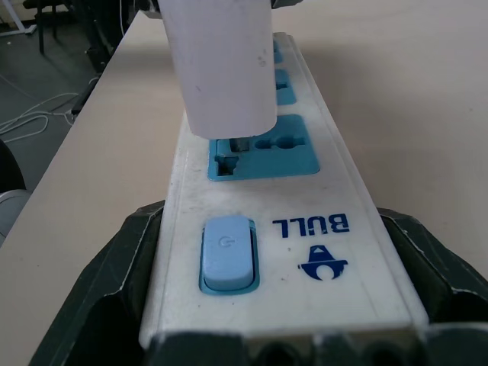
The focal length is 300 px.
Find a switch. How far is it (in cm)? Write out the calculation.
Pixel: (226, 251)
Edge pixels: (202, 253), (252, 253)
Size in pixels = 252 - 202 = 50 px
Physical size ~ 1.1 cm
Depth = focal length * physical size / size in pixels = 300 * 1.1 / 50 = 6.6 cm
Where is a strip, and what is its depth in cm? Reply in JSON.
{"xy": [335, 191], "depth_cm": 7.9}
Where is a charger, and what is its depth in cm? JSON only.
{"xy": [225, 60], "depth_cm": 6.5}
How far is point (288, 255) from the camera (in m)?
0.067
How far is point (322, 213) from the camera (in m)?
0.075
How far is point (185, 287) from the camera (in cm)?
6.4
